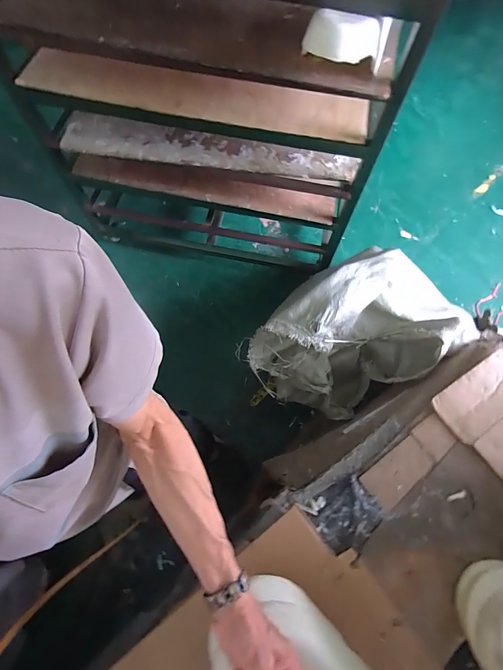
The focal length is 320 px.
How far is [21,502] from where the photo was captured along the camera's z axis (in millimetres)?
288

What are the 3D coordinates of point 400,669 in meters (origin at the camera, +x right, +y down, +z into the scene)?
(0.268, 0.603, 0.582)

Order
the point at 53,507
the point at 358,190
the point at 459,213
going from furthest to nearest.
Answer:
the point at 459,213, the point at 358,190, the point at 53,507

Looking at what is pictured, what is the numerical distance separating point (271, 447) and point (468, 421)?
2.728ft

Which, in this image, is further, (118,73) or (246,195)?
(246,195)

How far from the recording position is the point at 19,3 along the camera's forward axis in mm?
850

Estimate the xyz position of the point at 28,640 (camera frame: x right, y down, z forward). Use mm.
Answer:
(-719, 987, 1046)

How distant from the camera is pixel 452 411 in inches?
29.50

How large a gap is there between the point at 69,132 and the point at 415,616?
1702 millimetres

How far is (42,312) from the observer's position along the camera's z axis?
0.193 meters

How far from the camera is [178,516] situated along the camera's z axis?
407 mm

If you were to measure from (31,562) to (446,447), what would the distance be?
134.8 cm

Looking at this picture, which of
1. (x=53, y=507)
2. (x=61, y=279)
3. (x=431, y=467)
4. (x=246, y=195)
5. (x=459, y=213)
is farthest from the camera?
(x=459, y=213)

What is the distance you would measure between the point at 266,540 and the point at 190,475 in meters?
0.372

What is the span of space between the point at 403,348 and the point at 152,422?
878 mm

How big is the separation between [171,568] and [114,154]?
5.147 ft

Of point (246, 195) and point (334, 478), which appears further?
point (246, 195)

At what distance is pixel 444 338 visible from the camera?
844 millimetres

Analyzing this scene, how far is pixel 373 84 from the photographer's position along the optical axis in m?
0.821

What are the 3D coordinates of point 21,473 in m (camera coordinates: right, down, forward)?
(-0.189, 0.114, 0.266)

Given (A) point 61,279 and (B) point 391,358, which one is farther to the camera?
(B) point 391,358

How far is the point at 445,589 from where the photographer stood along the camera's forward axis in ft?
2.069

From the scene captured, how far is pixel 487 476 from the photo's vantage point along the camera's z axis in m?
0.691
